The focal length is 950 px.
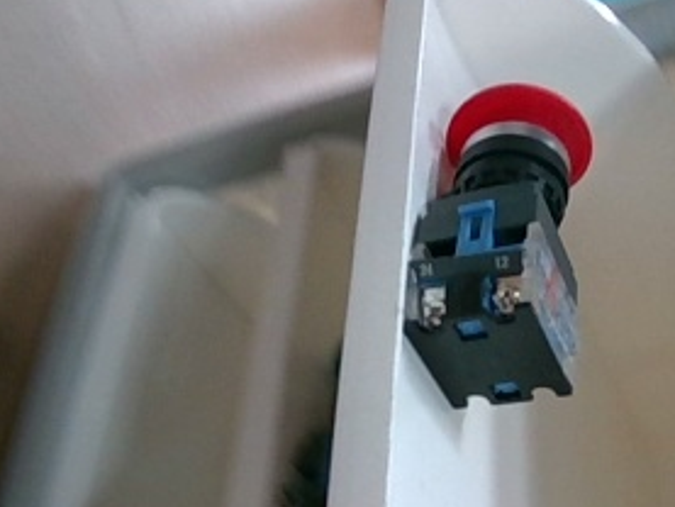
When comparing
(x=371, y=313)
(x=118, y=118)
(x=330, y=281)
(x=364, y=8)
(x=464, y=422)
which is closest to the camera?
(x=371, y=313)

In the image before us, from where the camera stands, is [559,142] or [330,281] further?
[330,281]

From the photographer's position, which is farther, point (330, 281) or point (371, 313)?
point (330, 281)

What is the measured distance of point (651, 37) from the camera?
28.2cm

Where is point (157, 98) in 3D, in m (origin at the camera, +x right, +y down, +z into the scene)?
(-0.075, -0.065, 0.411)

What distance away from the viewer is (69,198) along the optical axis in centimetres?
34.6

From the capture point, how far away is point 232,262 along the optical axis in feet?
1.152

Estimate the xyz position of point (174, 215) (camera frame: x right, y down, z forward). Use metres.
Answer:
(-0.057, -0.013, 0.344)

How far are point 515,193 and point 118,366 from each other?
0.522 ft

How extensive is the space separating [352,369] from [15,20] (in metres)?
0.224

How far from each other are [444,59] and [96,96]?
0.171 m

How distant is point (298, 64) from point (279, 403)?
325mm

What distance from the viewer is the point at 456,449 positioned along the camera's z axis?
8.09 inches

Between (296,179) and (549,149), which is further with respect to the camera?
(296,179)

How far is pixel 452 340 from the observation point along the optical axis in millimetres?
191

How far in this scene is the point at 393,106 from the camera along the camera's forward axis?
0.705 feet

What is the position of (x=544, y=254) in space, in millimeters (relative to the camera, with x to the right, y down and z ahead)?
(44, 0, 197)

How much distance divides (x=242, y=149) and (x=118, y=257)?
0.184 feet

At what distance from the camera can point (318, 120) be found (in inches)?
12.48

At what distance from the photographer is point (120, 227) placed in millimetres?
338

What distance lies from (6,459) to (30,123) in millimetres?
116

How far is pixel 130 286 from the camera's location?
0.324 metres

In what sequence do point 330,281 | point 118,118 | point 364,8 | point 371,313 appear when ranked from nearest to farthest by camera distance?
point 371,313
point 330,281
point 118,118
point 364,8
